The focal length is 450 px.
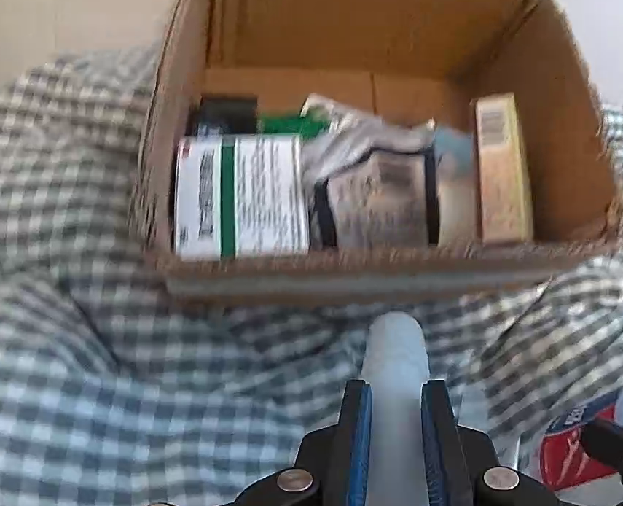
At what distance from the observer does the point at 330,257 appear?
19.0 cm

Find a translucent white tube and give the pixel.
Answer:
(396, 357)

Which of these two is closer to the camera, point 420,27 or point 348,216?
point 348,216

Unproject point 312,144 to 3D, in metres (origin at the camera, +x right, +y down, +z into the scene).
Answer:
(-0.001, -0.062, 0.254)

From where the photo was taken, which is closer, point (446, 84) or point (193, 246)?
point (193, 246)

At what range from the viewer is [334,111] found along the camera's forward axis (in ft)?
1.156

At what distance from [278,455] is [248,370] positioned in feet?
0.188

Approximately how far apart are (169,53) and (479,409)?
32.1cm

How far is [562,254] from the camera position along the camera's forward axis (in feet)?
0.686

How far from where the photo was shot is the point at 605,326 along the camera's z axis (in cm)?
29.8

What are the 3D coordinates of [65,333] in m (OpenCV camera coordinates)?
(-0.140, 0.042, 0.222)

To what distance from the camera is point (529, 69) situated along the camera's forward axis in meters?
0.297

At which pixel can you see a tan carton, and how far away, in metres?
[504, 175], 0.242 metres

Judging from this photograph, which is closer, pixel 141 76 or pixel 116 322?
pixel 116 322

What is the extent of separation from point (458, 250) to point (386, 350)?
3.11 inches

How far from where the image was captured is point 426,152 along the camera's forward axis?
0.239m

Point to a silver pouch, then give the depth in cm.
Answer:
(373, 197), 27.3 cm

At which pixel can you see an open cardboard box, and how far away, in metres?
[380,277], 0.216 metres

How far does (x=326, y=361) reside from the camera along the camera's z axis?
28.5cm

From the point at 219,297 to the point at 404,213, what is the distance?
12.6 cm

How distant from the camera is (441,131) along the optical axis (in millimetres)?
328
